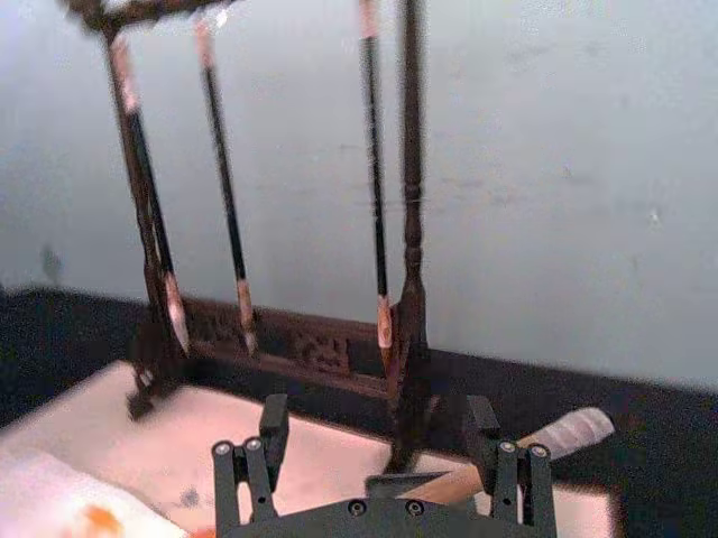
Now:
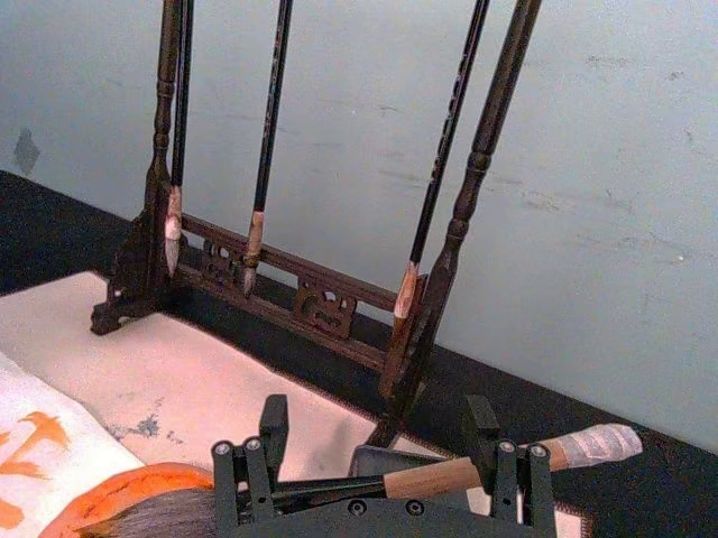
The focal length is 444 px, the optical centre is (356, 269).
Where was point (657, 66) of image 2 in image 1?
[574, 45]
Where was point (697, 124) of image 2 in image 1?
[627, 88]
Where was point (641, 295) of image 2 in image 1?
[627, 259]
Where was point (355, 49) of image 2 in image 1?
[300, 102]
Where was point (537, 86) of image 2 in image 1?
[471, 92]
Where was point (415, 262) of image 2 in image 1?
[384, 295]
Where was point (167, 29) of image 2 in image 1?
[125, 142]
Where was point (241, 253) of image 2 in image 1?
[238, 319]
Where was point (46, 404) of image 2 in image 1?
[97, 497]
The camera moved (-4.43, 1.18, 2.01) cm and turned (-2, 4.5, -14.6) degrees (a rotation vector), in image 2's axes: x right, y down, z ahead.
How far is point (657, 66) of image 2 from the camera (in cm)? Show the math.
Same point in image 1: (574, 45)
Lens distortion: small
Corrected for the turn = (574, 45) rotated by (2, -4.5, 14.6) degrees = (585, 92)
Shift in x = 585 - 657 = -72 px
Pixels from centre = 585 - 356 = 229 px
Depth = (focal length * move right - pixels from centre * move ahead) / shift = (444 * (-4.43) - 229 * 2.01) / (-72) = (-1966.92 - 460.29) / (-72) = -2427.21 / (-72) = 33.7 cm
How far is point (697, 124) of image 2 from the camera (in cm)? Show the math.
Same point in image 1: (627, 88)
Lens distortion: small
Corrected for the turn = (627, 88) rotated by (2, -4.5, 14.6) degrees = (621, 147)
Shift in x = 621 - 697 = -76 px
Pixels from centre = 621 - 356 = 265 px
Depth = (focal length * move right - pixels from centre * move ahead) / shift = (444 * (-4.43) - 265 * 2.01) / (-76) = (-1966.92 - 532.65) / (-76) = -2499.57 / (-76) = 32.9 cm
